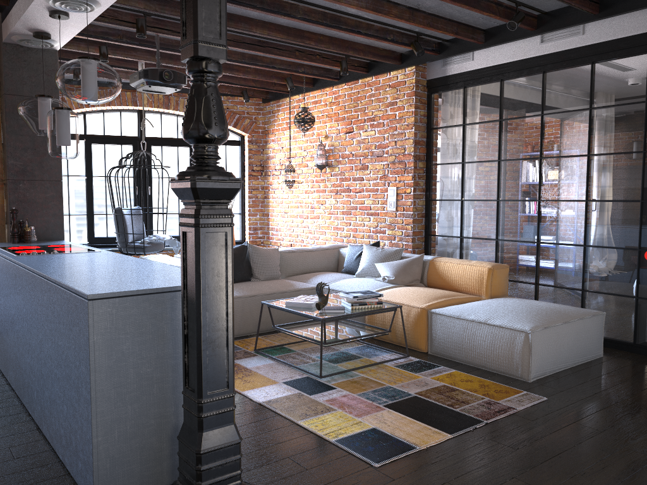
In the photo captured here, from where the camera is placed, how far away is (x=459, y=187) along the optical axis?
5.67 m

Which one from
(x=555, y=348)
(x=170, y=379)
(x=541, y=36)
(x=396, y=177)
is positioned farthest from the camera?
(x=396, y=177)

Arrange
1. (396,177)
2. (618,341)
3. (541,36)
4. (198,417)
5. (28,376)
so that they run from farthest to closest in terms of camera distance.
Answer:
(396,177) > (541,36) > (618,341) > (28,376) > (198,417)

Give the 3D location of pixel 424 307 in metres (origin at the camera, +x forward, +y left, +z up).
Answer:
(4.37, -0.79, -0.48)

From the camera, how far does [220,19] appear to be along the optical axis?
6.47 feet

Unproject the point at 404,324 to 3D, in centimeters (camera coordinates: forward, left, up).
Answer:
(446, -65, -63)

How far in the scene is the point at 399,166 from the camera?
237 inches

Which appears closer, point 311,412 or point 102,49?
point 311,412

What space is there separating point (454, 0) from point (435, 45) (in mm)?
1429

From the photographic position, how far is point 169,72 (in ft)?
16.0

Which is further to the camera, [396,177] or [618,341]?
[396,177]

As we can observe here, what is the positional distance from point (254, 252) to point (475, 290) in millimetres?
2108

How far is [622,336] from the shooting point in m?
4.47

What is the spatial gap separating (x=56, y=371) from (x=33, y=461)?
44 centimetres

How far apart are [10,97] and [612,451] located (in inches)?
188

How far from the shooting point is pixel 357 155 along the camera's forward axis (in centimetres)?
656

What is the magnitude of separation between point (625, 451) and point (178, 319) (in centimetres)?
217

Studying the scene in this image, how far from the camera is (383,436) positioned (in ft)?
9.24

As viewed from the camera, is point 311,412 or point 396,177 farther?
point 396,177

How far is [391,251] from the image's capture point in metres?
5.60

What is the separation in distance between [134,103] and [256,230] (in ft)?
7.87

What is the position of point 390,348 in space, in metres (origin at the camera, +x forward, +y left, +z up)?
(4.50, -0.53, -0.83)

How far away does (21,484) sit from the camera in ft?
7.71
